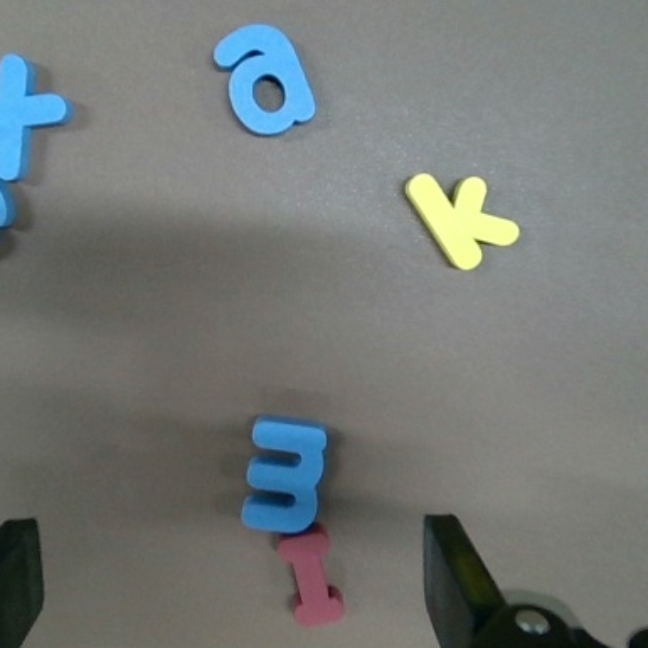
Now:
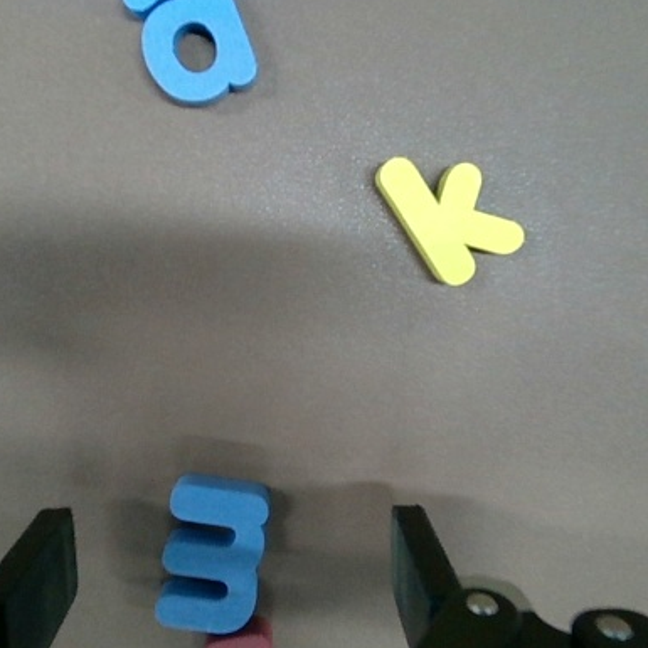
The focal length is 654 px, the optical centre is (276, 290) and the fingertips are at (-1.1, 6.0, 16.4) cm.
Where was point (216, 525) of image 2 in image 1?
[287, 451]
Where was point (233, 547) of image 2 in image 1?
[299, 468]
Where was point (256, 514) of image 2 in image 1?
[317, 443]
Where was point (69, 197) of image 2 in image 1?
[172, 206]
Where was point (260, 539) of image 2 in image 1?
[320, 462]
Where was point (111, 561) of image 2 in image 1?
[208, 479]
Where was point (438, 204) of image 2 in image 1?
[453, 208]
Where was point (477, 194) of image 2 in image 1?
[483, 200]
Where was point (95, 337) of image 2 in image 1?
[193, 311]
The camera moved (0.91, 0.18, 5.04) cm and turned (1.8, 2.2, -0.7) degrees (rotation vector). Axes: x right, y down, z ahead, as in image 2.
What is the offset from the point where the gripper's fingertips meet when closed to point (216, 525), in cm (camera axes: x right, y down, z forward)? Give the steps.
Same point in image 1: (287, 451)
Lens distortion: small
With the camera's turn undone = (287, 451) rotated by (-1.8, -2.2, 0.7) degrees = (260, 473)
Shift in y = 473 - 525 = -52 px
Pixels from centre = 473 - 290 = 183 px
Depth = (focal length * move down - pixels from centre * move ahead) / shift = (654 * 0.18 - 183 * 5.04) / (-52) = (117.72 - 922.32) / (-52) = -804.6 / (-52) = 15.5 cm
Right of the camera = (x - centre x) * depth / focal length = (216 - 276) * 15.5 / 654 = -1.4 cm
Down from the camera = (y - centre y) * depth / focal length = (525 - 290) * 15.5 / 654 = 5.6 cm
Offset = (right, down, depth) - fingertips = (-1.4, 5.6, 15.5) - (-1.1, 6.0, 16.4) = (-0.3, -0.4, -0.9) cm
Between the fingers? yes
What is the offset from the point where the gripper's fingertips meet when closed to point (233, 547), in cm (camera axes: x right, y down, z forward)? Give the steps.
Same point in image 1: (299, 468)
Lens distortion: small
With the camera's turn undone = (299, 468) rotated by (-1.8, -2.2, 0.7) degrees = (272, 490)
Shift in y = 490 - 547 = -57 px
Pixels from centre = 490 - 290 = 200 px
Depth = (focal length * move down - pixels from centre * move ahead) / shift = (654 * 0.18 - 200 * 5.04) / (-57) = (117.72 - 1008) / (-57) = -890.28 / (-57) = 15.6 cm
Right of the camera = (x - centre x) * depth / focal length = (233 - 276) * 15.6 / 654 = -1.0 cm
Down from the camera = (y - centre y) * depth / focal length = (547 - 290) * 15.6 / 654 = 6.1 cm
Offset = (right, down, depth) - fingertips = (-1.0, 6.1, 15.6) - (-1.1, 6.0, 16.4) = (0.1, 0.1, -0.8) cm
Between the fingers? yes
